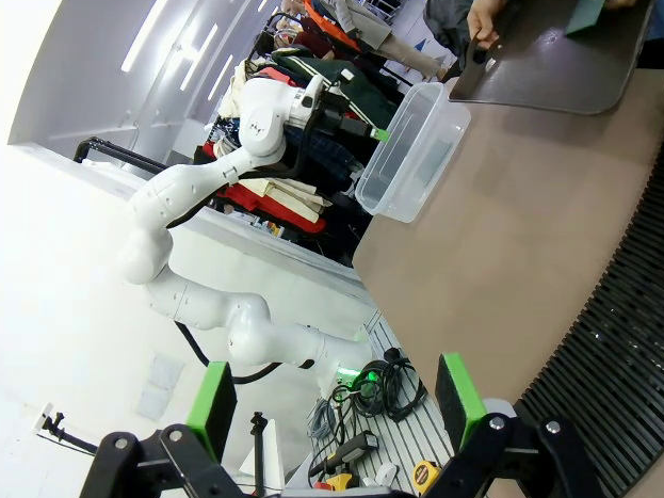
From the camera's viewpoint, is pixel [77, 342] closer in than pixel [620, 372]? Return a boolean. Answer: false
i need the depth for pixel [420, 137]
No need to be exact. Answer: 75 cm
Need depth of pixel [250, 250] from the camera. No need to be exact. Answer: 204 cm
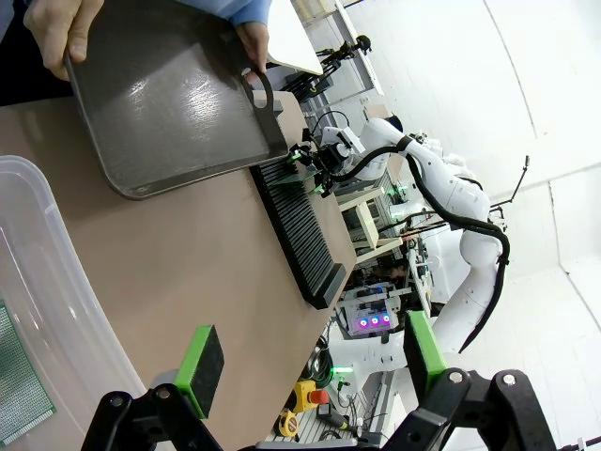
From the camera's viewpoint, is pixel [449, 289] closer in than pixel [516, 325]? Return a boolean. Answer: true
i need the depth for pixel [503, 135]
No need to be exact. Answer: 354 cm
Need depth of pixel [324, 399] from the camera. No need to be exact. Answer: 79 cm
